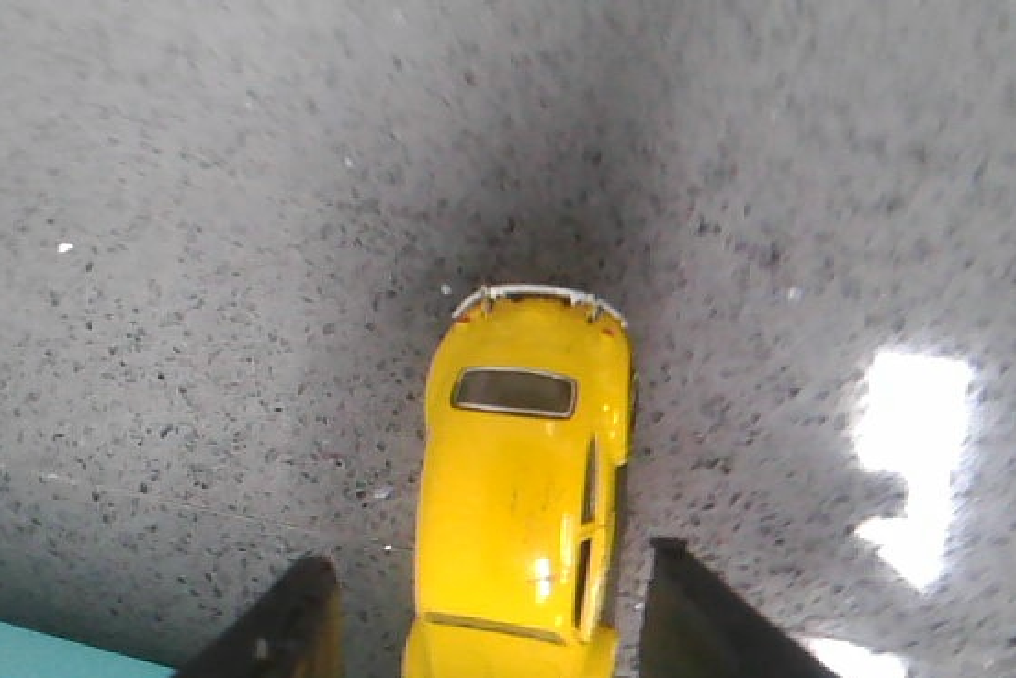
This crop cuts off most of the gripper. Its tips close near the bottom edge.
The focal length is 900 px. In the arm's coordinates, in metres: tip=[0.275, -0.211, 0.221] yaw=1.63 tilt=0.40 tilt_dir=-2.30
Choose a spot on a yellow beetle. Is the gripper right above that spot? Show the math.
Yellow beetle: pixel (528, 405)
Spot straight below the gripper: (554, 563)
Offset right in the picture: about -0.007 m
Offset up in the picture: about 0.028 m
Picture right, in the arm's axes = (cos(yaw), sin(yaw)) = (cos(1.63), sin(1.63)) = (-0.059, 0.998)
Picture up, in the arm's axes = (-sin(yaw), cos(yaw)) = (-0.998, -0.059)
Move = offset right * picture right + offset up * picture up = -0.007 * (-0.059, 0.998) + 0.028 * (-0.998, -0.059) = (-0.028, -0.009) m
New position = tip + move = (0.275, -0.211) + (-0.028, -0.009) = (0.247, -0.220) m
Length of the move = sqrt((-0.028)^2 + (-0.009)^2) = 0.029 m
Lined up (within 0.02 m)? 0.029 >= 0.02, so no
